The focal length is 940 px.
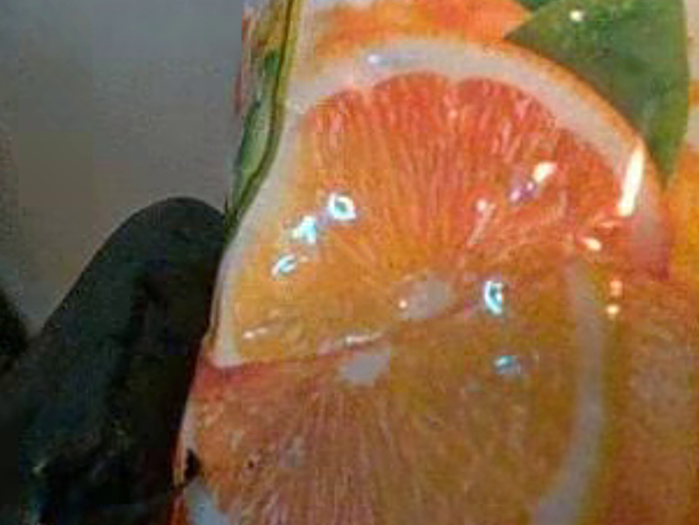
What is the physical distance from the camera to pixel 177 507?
6.5 cm

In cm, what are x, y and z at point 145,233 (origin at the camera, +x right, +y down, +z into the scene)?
(-1.8, -0.3, 8.3)

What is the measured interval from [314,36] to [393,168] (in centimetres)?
1.2

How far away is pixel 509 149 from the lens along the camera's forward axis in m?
0.06

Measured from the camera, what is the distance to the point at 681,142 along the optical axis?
0.06 m

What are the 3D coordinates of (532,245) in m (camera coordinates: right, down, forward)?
(0.012, -0.001, 0.063)

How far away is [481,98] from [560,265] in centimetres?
1.3

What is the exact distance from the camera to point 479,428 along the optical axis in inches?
2.42

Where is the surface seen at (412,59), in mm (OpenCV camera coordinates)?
(4, -14, 66)

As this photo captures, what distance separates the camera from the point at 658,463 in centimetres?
6.0

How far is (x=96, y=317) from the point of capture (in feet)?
0.24

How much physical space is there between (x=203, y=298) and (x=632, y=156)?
0.117 feet

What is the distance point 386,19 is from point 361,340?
0.075ft

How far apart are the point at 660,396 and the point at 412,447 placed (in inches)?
0.64

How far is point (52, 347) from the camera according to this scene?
73 mm

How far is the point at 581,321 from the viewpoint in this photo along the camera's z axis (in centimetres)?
6.2

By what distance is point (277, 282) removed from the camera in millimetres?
66
